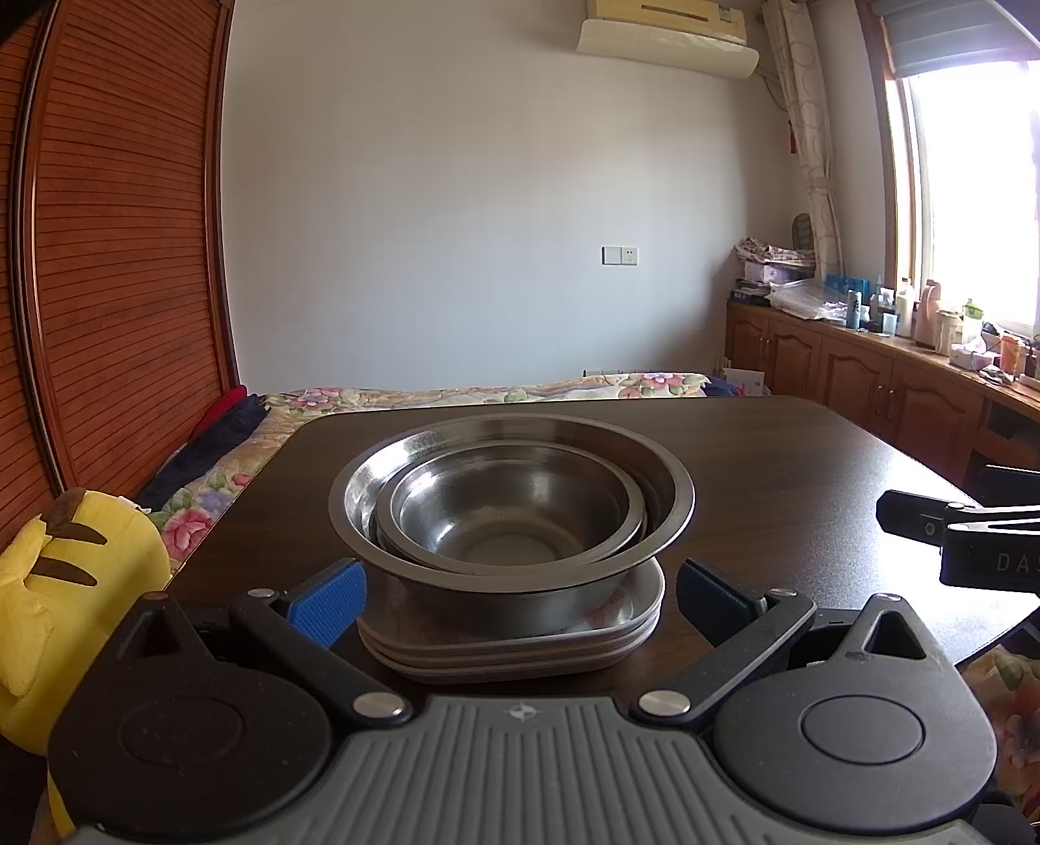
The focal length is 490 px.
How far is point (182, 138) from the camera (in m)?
0.807
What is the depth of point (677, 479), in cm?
23.1
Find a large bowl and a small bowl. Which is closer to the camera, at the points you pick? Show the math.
Large bowl: at (657, 481), depth: about 24.7 cm
Small bowl: at (507, 513), depth: about 28.2 cm
Depths: 24.7 < 28.2
Closer to the camera: large bowl
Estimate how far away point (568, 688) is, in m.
0.205
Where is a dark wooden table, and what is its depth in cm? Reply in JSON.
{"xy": [780, 468], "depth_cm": 41.9}
